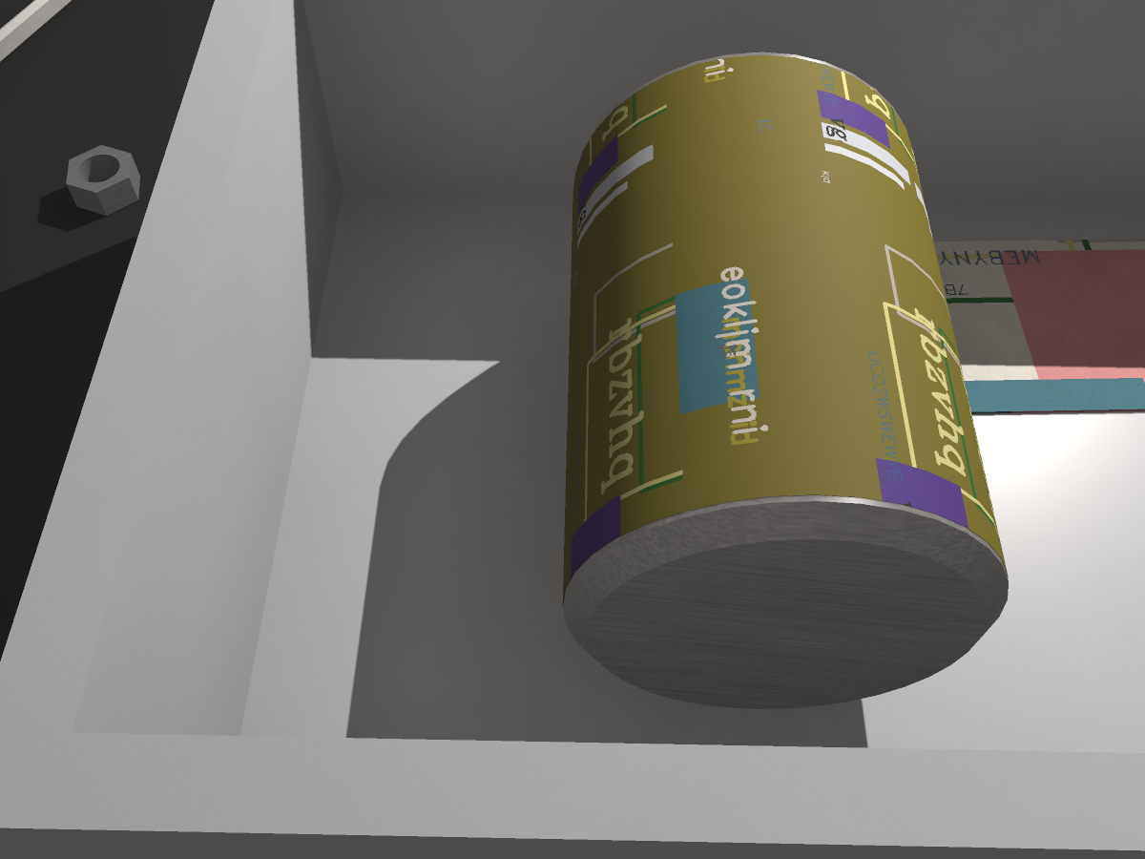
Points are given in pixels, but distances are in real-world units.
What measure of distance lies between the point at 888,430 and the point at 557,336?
118mm

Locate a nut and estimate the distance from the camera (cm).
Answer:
[100,170], 30.9 cm

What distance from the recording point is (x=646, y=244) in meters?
0.205

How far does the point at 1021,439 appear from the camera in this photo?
26.1 cm

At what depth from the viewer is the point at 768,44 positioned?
0.267m

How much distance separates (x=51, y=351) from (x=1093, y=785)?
243mm

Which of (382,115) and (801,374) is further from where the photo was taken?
(382,115)

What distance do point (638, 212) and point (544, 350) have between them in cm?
7.0

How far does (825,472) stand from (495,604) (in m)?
0.092

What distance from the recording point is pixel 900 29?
0.263 metres

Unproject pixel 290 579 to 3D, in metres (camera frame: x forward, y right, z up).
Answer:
(0.240, -0.059, -0.031)

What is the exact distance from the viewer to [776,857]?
0.144 m

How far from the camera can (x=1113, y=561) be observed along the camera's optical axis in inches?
9.57

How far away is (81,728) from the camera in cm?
14.9

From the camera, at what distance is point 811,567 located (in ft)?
0.566

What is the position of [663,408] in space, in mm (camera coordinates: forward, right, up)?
(182, 14, 3)

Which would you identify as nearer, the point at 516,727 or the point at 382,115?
the point at 516,727

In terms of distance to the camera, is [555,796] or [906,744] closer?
[555,796]
